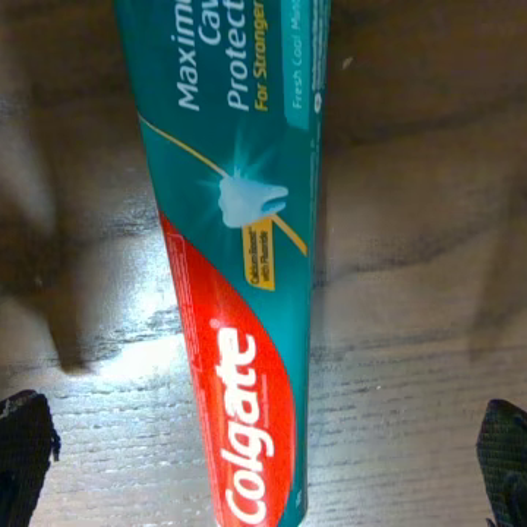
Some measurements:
What does the arm have to do, in the gripper's frame, to bring its fingertips to the toothpaste tube located at (226, 56) (cm)? Use signs: + is left and down and forward.
(0.4, -7.0, -0.6)

